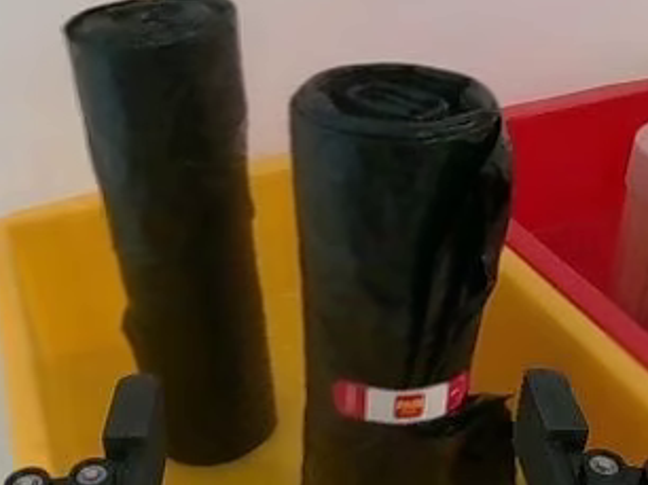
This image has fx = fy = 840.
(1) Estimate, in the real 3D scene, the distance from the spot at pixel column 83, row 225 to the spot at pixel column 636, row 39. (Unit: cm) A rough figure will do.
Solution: about 37 centimeters
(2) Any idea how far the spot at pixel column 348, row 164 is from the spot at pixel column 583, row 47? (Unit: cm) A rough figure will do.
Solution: about 39 centimeters
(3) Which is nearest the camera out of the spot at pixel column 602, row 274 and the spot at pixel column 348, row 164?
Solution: the spot at pixel column 348, row 164
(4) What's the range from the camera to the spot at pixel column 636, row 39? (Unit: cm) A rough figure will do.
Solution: about 54 centimeters
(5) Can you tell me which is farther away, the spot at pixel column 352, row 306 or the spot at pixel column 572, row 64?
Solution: the spot at pixel column 572, row 64
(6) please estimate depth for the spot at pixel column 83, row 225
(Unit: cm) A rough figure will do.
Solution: about 38 centimeters
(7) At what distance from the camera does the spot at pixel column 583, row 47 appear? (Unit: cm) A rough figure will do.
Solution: about 53 centimeters
